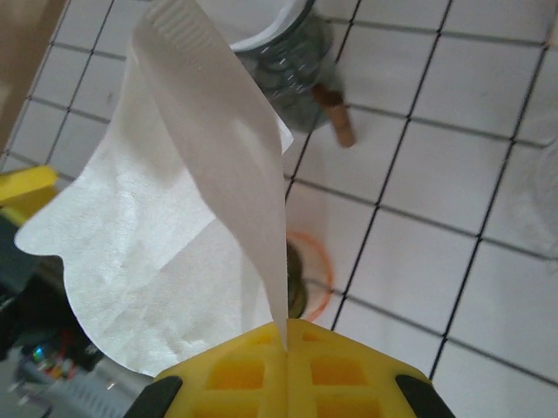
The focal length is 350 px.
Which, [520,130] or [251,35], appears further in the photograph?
[520,130]

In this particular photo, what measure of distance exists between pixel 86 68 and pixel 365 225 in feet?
1.642

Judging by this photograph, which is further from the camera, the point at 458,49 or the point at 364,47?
the point at 364,47

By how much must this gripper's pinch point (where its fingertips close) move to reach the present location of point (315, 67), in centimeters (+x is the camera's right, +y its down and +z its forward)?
(3.0, -16.2, 20.9)

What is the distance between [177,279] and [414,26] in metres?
0.380

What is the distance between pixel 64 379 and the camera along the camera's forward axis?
45.1 centimetres

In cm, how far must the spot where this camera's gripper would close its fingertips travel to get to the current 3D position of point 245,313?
7.0

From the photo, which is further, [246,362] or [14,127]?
[14,127]

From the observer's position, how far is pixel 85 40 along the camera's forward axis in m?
0.555

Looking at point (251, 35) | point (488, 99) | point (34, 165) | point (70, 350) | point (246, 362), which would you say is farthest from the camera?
point (34, 165)

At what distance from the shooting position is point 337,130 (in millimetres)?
333

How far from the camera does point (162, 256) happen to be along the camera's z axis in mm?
158

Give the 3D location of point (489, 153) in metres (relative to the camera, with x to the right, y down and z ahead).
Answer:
(0.207, -0.058, 0.335)

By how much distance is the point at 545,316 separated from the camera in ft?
0.981

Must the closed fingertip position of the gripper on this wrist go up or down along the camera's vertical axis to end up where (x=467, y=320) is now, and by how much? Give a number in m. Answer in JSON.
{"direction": "down", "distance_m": 0.066}

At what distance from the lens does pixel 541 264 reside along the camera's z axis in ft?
1.004

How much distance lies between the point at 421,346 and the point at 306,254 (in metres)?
0.143

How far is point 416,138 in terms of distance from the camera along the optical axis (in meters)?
0.360

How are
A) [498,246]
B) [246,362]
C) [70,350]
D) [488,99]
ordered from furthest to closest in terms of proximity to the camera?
1. [70,350]
2. [488,99]
3. [498,246]
4. [246,362]

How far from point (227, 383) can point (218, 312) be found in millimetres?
91

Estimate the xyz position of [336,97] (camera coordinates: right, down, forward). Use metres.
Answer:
(0.050, -0.099, 0.297)

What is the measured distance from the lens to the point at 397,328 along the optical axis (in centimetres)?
33.6

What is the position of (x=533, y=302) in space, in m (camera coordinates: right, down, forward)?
(0.227, 0.080, 0.304)

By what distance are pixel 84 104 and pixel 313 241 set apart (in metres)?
0.426

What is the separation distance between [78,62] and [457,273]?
624 millimetres

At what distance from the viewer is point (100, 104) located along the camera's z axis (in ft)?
1.708

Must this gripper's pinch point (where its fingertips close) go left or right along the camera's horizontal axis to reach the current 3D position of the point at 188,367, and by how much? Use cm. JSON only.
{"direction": "left", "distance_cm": 2.0}
